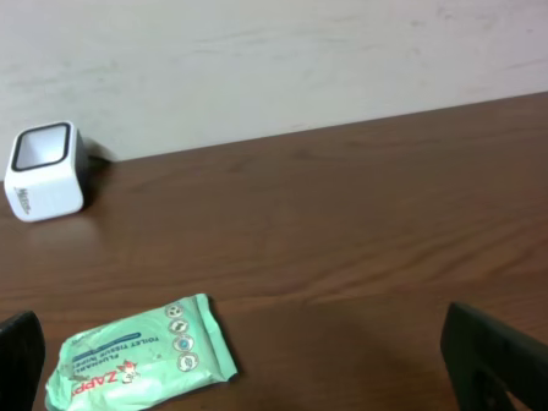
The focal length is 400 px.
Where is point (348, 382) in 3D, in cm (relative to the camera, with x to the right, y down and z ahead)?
(4.7, 11.4, 26.3)

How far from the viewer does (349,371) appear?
269mm

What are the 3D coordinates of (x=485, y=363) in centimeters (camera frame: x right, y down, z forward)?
(4.3, 3.2, 8.6)

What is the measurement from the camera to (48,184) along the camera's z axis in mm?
441

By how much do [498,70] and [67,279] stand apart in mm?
628

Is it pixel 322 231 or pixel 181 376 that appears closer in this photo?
pixel 181 376

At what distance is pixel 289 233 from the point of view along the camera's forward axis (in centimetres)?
40.0

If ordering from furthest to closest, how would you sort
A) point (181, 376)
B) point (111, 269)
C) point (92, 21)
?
1. point (92, 21)
2. point (111, 269)
3. point (181, 376)

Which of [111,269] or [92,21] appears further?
[92,21]

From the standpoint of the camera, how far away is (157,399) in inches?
9.74

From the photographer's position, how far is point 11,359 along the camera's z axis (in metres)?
0.078

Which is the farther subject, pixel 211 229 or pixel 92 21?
pixel 92 21

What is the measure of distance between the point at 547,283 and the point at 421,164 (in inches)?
7.88

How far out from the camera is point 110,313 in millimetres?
329

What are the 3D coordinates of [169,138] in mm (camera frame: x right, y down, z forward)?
(-157, -100, 582)

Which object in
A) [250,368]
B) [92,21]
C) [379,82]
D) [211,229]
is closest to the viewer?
[250,368]

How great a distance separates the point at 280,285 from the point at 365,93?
35.9cm

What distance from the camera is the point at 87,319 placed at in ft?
1.071

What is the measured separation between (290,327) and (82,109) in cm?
43.8

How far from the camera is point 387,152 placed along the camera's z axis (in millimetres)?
516

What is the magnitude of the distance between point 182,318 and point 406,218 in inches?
9.31

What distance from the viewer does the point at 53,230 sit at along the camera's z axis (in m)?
0.448

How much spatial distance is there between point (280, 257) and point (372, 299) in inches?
3.55
